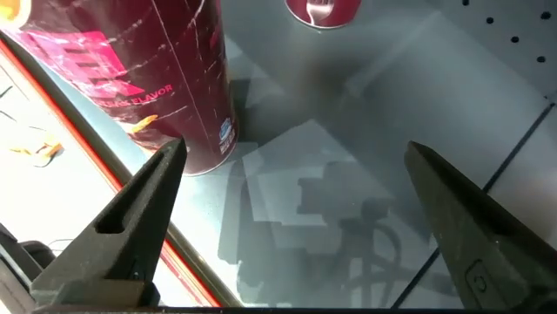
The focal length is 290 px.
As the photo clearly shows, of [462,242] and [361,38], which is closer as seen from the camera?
[462,242]

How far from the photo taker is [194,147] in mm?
158

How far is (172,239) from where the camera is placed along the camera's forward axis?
0.190 meters

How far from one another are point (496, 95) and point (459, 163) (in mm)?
82

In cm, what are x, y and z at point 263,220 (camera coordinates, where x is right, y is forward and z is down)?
(-1.0, 20.0, 4.4)

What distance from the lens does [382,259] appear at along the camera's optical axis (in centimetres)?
20.0

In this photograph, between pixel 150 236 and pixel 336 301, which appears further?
pixel 336 301

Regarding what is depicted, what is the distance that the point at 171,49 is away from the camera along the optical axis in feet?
0.297

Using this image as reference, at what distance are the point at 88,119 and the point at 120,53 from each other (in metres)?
0.167

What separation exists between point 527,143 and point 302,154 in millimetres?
196

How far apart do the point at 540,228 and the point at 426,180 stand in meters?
0.193

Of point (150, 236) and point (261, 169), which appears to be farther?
point (261, 169)

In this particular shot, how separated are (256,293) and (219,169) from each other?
88 millimetres

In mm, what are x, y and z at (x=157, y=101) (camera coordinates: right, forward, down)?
(-46, 108, -21)

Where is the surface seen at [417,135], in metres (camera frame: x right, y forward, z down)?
(0.115, 0.234, -0.018)

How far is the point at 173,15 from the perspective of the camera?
82mm

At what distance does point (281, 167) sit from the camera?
214mm

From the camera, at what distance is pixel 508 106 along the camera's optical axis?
25.2 centimetres

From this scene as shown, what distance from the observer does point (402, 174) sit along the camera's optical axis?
8.72 inches

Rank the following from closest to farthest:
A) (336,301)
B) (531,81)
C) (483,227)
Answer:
(483,227)
(336,301)
(531,81)

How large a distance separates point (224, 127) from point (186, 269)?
9.6 cm

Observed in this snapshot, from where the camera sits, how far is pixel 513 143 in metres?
0.241

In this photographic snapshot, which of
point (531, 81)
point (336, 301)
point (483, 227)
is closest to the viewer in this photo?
point (483, 227)
